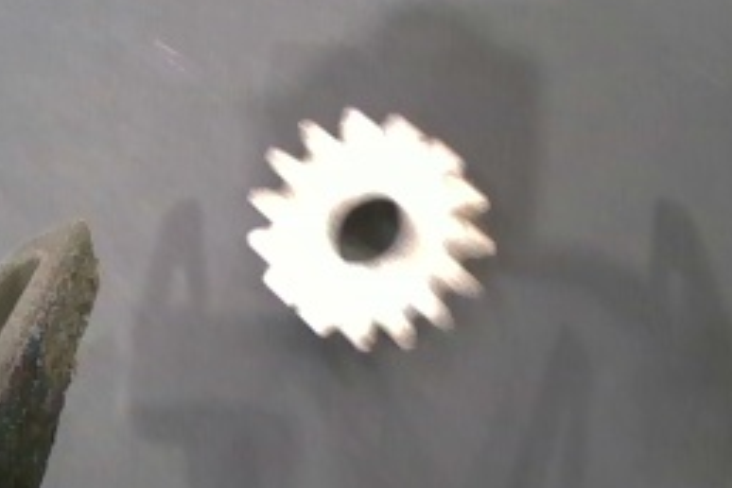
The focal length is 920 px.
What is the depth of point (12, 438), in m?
0.10
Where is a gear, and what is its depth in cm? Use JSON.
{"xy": [364, 242], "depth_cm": 18.8}
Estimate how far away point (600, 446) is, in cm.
20.2
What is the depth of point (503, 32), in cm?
18.5
